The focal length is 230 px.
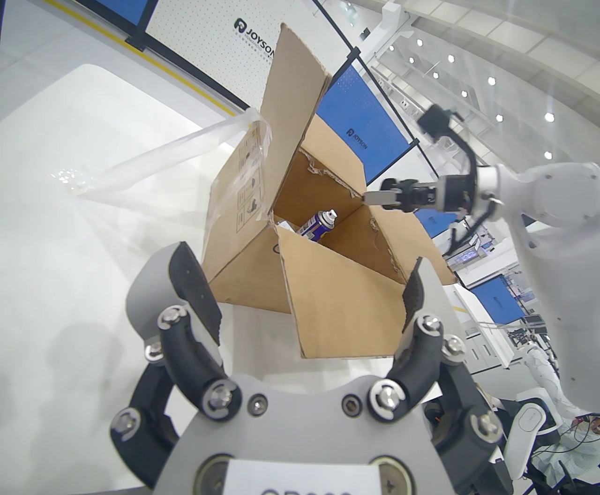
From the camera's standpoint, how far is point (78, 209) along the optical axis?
0.790ft

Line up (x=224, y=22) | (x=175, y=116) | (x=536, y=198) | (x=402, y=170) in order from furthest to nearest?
(x=402, y=170) → (x=224, y=22) → (x=175, y=116) → (x=536, y=198)

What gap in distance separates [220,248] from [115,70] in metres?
1.922

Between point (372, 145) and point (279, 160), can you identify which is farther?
point (372, 145)

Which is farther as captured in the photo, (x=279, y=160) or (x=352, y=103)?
(x=352, y=103)

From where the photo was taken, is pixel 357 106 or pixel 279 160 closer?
pixel 279 160

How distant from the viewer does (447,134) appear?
28.4 cm

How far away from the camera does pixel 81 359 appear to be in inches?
7.08

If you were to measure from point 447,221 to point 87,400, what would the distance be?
518.7 centimetres

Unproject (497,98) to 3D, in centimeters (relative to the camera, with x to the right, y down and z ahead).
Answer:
(405.0, -315.2, 433.7)

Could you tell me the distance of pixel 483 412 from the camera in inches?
2.46

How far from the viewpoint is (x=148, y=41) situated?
1645mm

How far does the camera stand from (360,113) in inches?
100.31

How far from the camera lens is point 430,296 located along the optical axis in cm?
9.2

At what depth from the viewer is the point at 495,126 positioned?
475.2 cm

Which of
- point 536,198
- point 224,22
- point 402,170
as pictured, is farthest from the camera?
point 402,170

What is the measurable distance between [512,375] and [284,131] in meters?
3.214

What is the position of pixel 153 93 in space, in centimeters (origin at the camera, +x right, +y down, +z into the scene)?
(-105.3, -107.7, 147.9)

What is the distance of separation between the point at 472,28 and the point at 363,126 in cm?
378.2

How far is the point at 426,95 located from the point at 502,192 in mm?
6264

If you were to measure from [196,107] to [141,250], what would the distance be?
198.2 cm

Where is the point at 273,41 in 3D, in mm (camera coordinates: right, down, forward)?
(-273, -1788, 1844)

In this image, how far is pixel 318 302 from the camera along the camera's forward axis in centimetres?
18.6
